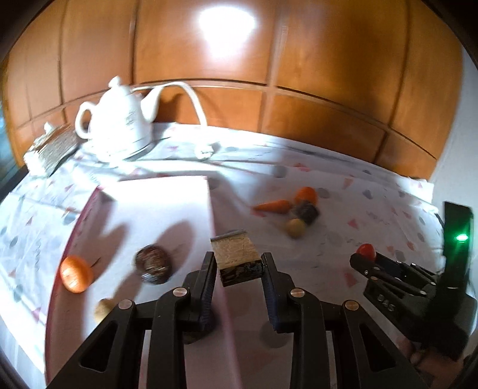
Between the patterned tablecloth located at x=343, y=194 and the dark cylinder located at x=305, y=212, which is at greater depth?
The patterned tablecloth is more distant.

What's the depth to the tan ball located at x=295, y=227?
About 23.9 cm.

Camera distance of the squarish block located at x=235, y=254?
10.9 cm from the camera.

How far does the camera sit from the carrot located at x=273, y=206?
Somewhere near 27.2 cm.

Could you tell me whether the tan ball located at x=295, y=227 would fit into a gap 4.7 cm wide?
yes

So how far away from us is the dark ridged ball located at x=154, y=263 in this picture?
Approximately 16.1 cm.

